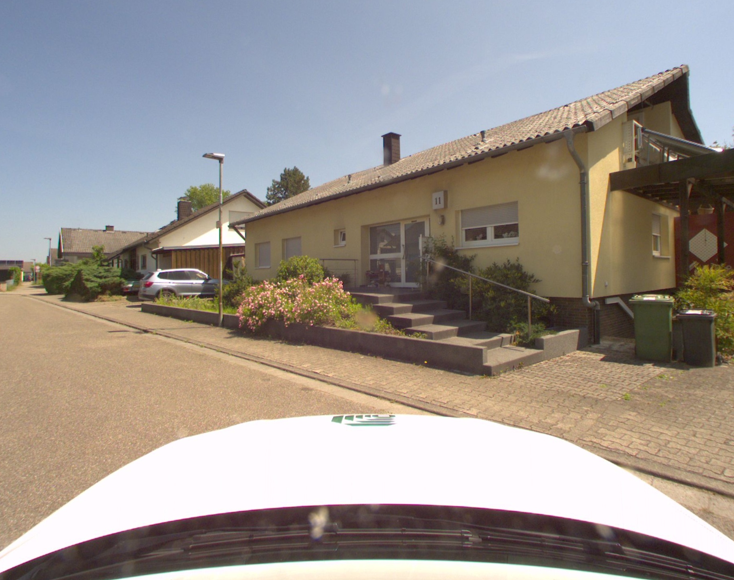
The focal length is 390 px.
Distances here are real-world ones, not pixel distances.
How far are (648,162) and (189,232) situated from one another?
23243 mm

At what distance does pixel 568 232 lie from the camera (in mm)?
7998

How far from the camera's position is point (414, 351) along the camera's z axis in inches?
259

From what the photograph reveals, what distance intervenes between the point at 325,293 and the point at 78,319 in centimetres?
997

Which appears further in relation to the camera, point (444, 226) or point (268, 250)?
point (268, 250)

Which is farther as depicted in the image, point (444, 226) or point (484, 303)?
point (444, 226)

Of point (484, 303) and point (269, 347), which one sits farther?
point (484, 303)

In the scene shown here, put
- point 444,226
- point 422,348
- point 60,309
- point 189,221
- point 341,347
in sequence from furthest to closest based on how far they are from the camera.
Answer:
point 189,221 > point 60,309 > point 444,226 > point 341,347 > point 422,348

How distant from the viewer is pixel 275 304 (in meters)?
9.05

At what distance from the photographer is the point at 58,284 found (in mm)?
28685

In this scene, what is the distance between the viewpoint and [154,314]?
1437cm

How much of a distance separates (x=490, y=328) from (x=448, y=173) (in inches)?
176

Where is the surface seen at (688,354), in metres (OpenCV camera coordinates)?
(5.06, 0.99, 6.37)

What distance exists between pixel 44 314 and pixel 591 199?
18.7 meters

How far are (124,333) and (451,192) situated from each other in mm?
9182

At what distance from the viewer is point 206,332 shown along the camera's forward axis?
9.79m

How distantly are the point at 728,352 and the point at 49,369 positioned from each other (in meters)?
11.1

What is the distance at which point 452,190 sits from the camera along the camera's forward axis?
1007 cm

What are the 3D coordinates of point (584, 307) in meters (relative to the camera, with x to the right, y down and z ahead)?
(4.34, 0.33, 7.98)

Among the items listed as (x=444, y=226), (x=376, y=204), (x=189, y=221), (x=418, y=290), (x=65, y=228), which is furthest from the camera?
(x=65, y=228)

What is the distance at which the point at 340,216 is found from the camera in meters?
13.8

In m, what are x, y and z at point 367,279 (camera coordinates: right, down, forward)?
(0.01, -0.36, 13.16)

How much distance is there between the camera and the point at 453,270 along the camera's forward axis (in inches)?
377
